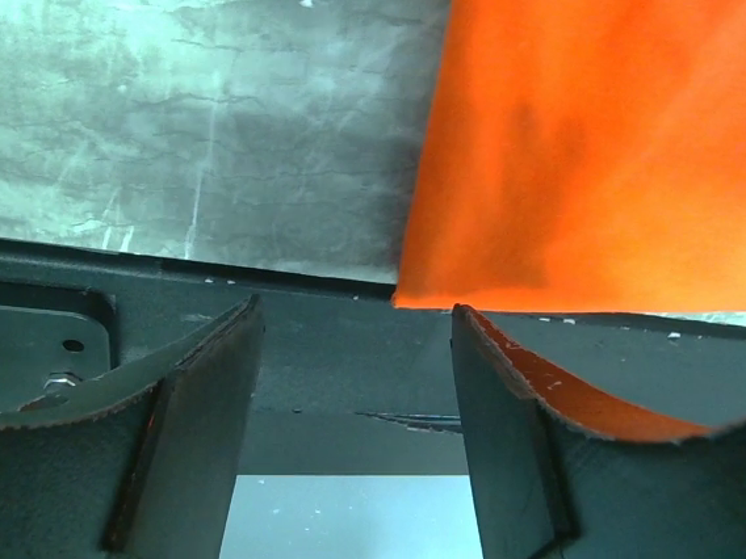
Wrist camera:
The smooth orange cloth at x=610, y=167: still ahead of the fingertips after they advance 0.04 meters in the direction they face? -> no
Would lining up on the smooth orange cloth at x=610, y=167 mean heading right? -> yes
